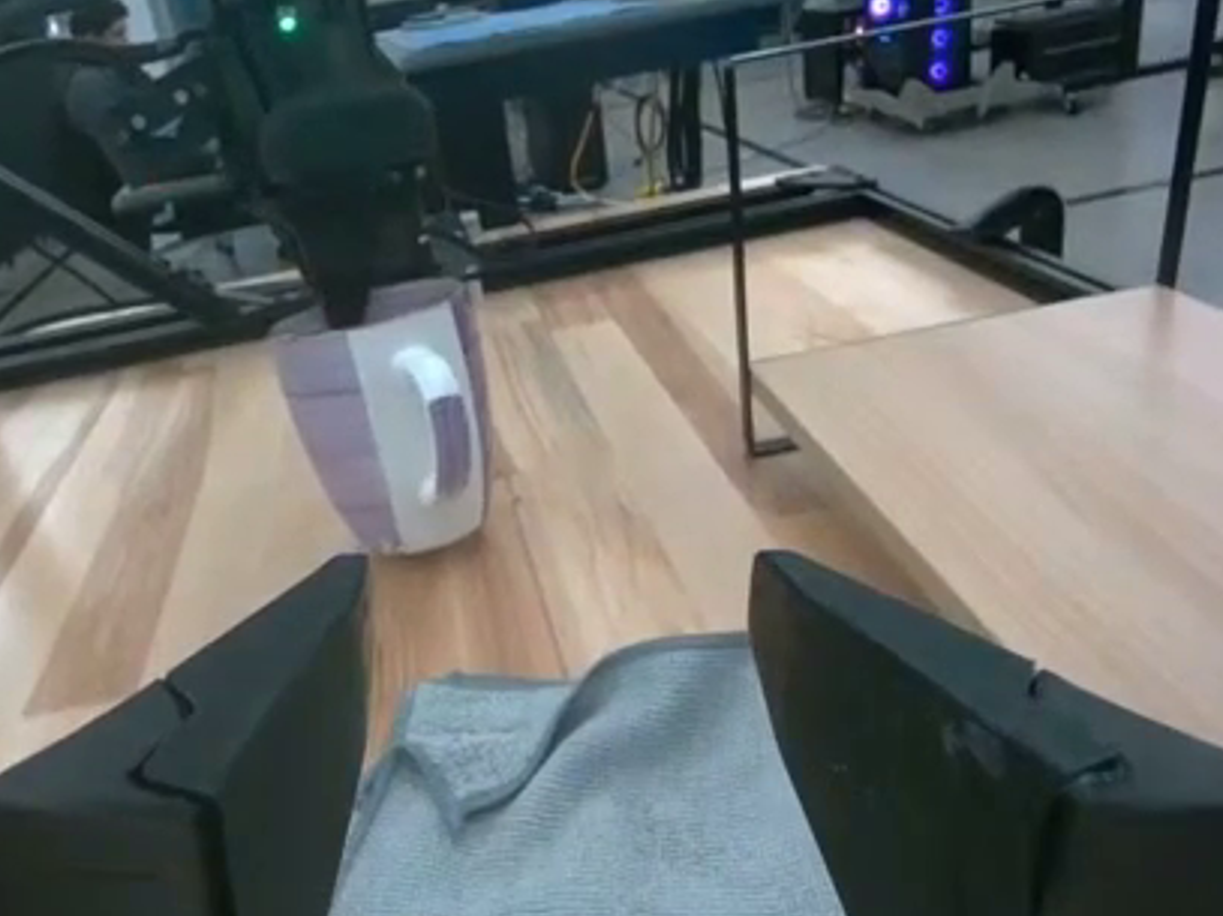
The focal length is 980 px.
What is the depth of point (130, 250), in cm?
73.3
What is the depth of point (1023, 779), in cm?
6.2
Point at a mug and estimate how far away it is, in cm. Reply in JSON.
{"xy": [395, 421], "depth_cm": 38.3}
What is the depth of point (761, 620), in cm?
10.3
